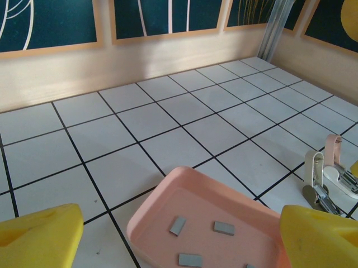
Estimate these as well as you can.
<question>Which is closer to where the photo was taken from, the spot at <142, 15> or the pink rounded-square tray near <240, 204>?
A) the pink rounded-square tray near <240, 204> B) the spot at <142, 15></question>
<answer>A) the pink rounded-square tray near <240, 204></answer>
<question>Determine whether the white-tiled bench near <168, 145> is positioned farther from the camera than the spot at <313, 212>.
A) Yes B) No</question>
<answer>A) Yes</answer>
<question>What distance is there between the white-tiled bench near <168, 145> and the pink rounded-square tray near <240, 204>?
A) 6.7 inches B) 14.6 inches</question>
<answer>A) 6.7 inches</answer>
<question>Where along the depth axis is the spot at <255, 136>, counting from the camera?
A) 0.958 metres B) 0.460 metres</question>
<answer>B) 0.460 metres</answer>
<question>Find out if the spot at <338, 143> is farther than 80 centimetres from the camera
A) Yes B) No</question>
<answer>B) No</answer>
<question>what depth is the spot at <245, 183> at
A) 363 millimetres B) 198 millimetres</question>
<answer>A) 363 millimetres</answer>
